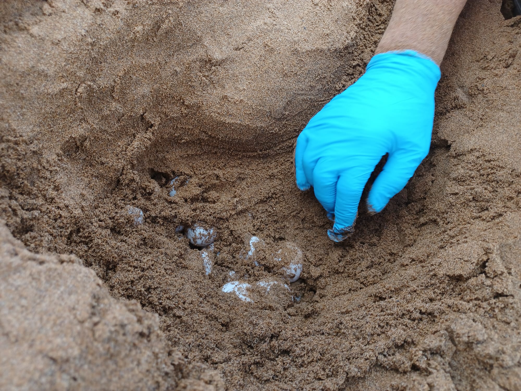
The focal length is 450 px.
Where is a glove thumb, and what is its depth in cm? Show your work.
Location: (392, 177)
Edges: (368, 209), (416, 150)
Size in the image = √((416 − 368)² + (209 − 150)²) = 76 px
Actual size ≈ 7.1 cm
Distance from the camera = focal length × actual size / size in the image = 450 × 7.1 / 76 = 42.0 cm
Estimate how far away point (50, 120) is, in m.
0.38
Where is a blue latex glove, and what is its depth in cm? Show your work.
Location: (368, 136)
Edges: (327, 235), (423, 56)
Size in the image = √((423 − 327)² + (235 − 56)²) = 203 px
Actual size ≈ 19.1 cm
Distance from the camera = focal length × actual size / size in the image = 450 × 19.1 / 203 = 42.3 cm
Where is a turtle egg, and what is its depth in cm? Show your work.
Location: (290, 260)
Edges: (286, 242), (295, 281)
Size in the image = √((295 − 286)² + (281 − 242)²) = 40 px
Actual size ≈ 3.9 cm
Distance from the camera = focal length × actual size / size in the image = 450 × 3.9 / 40 = 43.9 cm
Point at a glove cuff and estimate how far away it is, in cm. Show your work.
Location: (407, 64)
Edges: (372, 57), (440, 71)
Size in the image = √((440 − 372)² + (71 − 57)²) = 69 px
Actual size ≈ 6.9 cm
Distance from the camera = focal length × actual size / size in the image = 450 × 6.9 / 69 = 45.0 cm
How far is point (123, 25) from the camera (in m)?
0.40
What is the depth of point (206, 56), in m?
0.43
